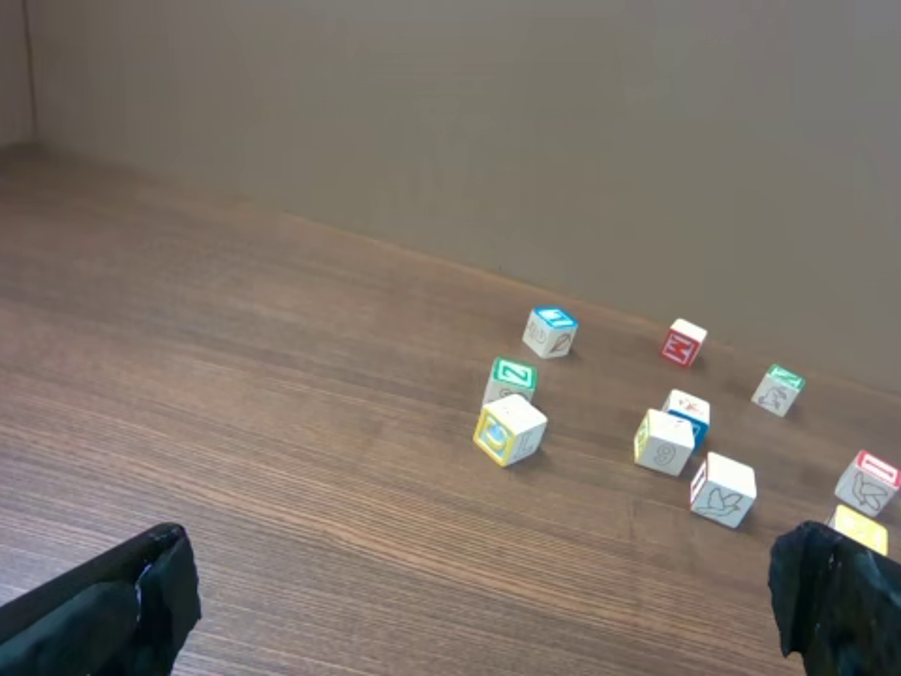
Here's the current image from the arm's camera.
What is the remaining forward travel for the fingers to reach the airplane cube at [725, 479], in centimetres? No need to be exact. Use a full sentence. Counting only the direction the gripper points, the airplane cube at [725, 479] is ahead of the jaw tips by 23 centimetres.
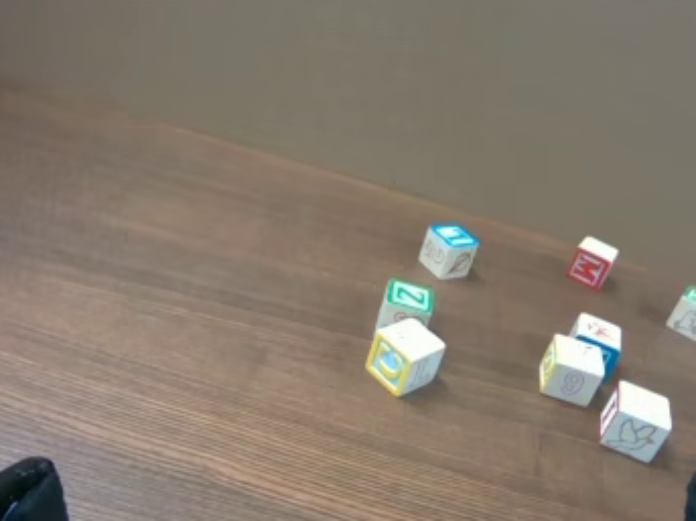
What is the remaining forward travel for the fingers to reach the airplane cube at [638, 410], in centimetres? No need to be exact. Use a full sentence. Counting only the direction the gripper points, the airplane cube at [638, 410] is ahead of the jaw tips by 23 centimetres.
